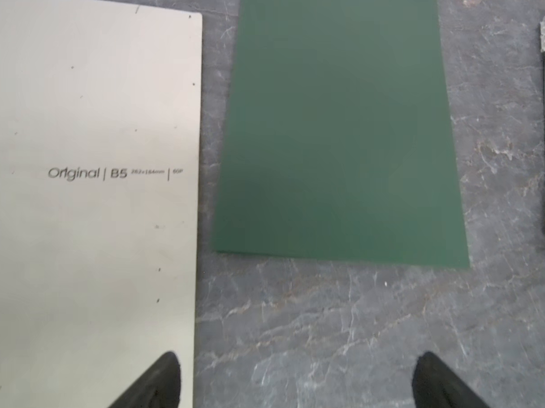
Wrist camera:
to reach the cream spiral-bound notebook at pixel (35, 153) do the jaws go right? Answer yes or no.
no
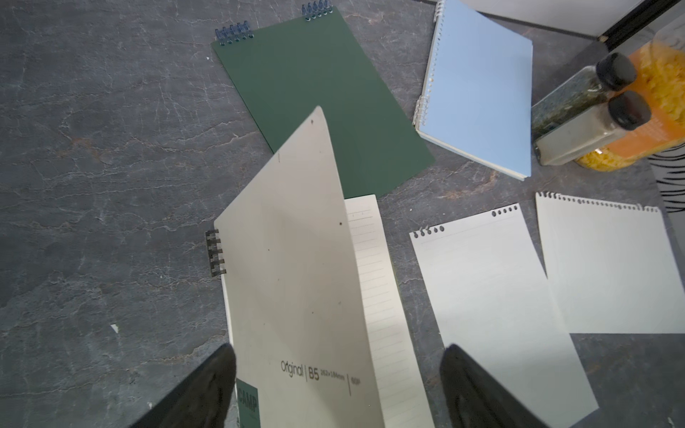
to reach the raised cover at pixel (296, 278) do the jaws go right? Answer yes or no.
no
